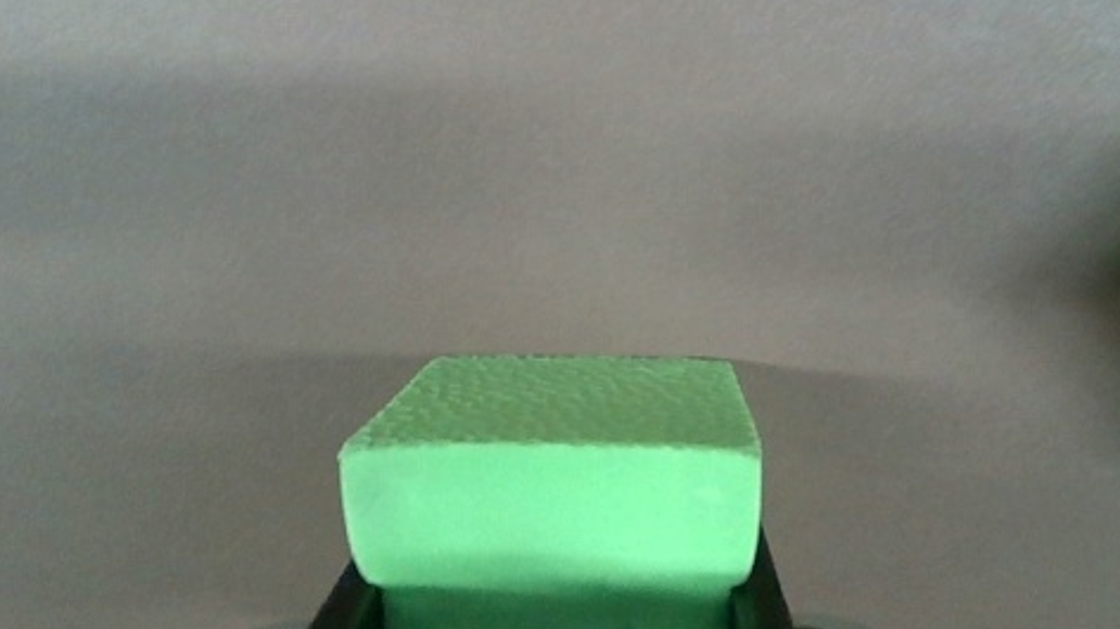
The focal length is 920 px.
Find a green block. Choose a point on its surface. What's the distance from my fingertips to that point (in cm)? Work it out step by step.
Where the fingertips would meet: pixel (567, 561), depth: about 16.4 cm
Green block: pixel (551, 513), depth: about 12.8 cm
Forward = object depth - fingertip depth = 12.8 - 16.4 = -3.6 cm
Right of the fingertips: about 0.0 cm
Down from the fingertips: about -2.0 cm
Total distance = sqrt(forward^2 + right^2 + down^2) = sqrt((-3.6)^2 + 0.0^2 + (-2.0)^2) = 4.1 cm
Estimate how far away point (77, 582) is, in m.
0.20
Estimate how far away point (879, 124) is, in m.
0.18
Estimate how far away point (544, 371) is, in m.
0.17
